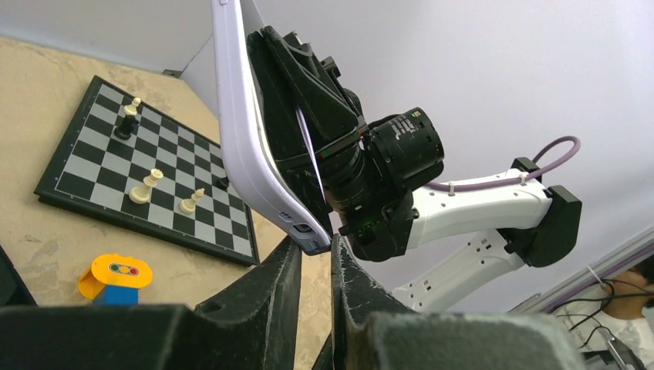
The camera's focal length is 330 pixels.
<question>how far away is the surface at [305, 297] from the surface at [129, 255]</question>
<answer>32.3 centimetres</answer>
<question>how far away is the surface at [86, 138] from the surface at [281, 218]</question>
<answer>49.4 centimetres</answer>
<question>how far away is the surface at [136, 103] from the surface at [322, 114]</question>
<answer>51.1 centimetres</answer>
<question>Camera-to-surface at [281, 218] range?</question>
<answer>10.5 centimetres</answer>
